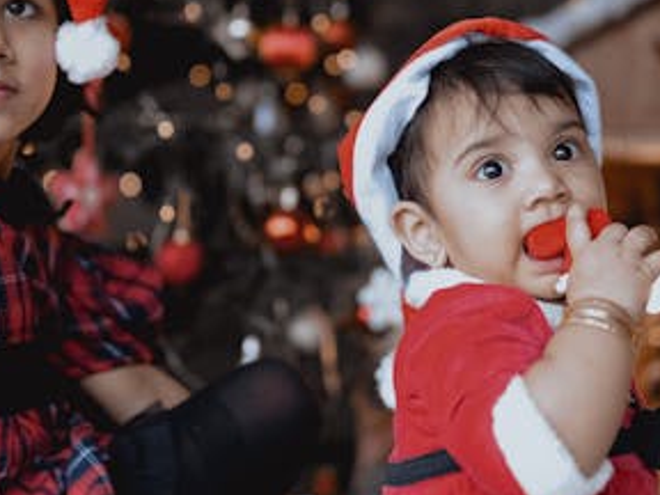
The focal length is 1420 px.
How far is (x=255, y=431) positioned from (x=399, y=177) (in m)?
0.30

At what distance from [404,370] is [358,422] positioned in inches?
55.1

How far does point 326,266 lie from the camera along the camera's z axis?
248 centimetres

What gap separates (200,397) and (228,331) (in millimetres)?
1356

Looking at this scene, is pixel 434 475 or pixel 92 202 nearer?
pixel 434 475

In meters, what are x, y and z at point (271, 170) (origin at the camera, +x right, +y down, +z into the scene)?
(-0.10, -0.13, 2.44)

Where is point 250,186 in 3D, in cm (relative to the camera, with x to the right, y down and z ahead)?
(-14, -10, 245)

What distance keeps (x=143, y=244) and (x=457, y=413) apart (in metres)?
1.56

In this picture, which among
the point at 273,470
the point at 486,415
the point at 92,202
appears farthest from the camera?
the point at 92,202

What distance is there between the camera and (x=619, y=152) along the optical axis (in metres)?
2.42

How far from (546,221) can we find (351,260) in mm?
1471

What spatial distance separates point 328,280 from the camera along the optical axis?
2.47 m

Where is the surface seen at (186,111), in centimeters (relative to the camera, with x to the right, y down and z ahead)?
(-26, -24, 255)

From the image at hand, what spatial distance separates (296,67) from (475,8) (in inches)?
48.8

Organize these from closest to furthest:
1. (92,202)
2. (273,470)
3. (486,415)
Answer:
1. (486,415)
2. (273,470)
3. (92,202)

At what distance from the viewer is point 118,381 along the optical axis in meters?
1.44

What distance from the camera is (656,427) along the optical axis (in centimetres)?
107

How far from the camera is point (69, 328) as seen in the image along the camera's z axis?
1.42m

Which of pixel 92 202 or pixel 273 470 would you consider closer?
pixel 273 470

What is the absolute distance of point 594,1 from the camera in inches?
93.1

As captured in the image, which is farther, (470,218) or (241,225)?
(241,225)

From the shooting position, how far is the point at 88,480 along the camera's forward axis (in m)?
1.26

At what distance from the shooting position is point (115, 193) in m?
2.56
